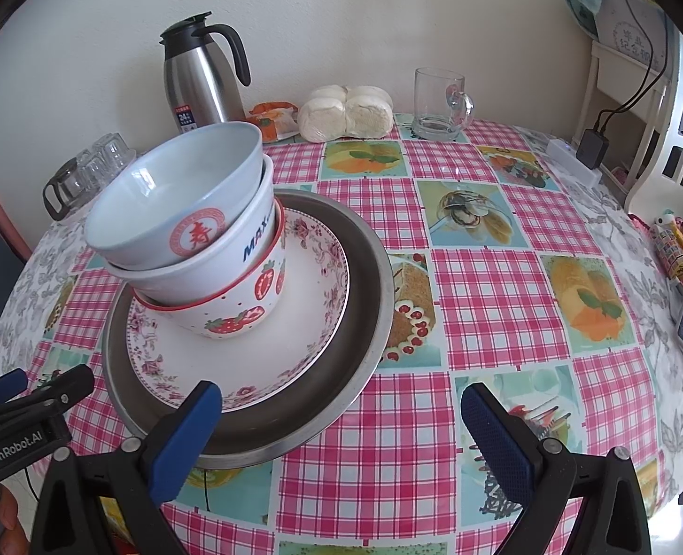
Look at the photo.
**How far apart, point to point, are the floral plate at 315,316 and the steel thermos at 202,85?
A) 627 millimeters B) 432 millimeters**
B) 432 millimeters

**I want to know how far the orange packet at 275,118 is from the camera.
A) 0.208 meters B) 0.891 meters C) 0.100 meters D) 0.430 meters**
D) 0.430 meters

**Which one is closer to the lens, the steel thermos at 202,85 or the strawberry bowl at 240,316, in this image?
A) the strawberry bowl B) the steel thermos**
A) the strawberry bowl

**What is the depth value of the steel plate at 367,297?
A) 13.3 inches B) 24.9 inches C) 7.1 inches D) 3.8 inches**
C) 7.1 inches

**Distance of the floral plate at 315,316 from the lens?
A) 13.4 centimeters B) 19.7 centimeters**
B) 19.7 centimeters

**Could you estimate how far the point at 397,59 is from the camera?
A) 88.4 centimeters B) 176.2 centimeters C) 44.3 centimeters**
C) 44.3 centimeters

